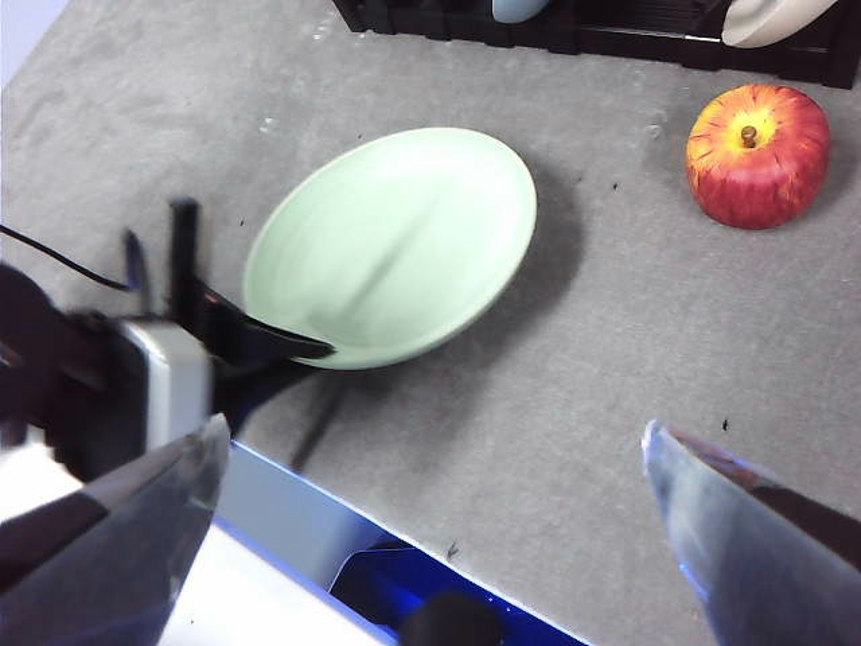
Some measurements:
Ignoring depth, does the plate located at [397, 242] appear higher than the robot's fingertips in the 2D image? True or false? true
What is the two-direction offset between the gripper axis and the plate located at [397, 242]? left by 1.2 in; down by 1.4 in
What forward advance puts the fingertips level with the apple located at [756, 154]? 7.8 in
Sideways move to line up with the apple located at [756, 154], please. right by 6.2 in
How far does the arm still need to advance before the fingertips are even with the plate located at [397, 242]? 12.5 in
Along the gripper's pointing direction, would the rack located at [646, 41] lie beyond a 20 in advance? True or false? false
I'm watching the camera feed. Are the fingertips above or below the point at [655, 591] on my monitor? above
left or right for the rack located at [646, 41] right
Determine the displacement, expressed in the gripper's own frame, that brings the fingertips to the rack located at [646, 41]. right by 5.5 in; up by 3.9 in; forward by 13.4 in
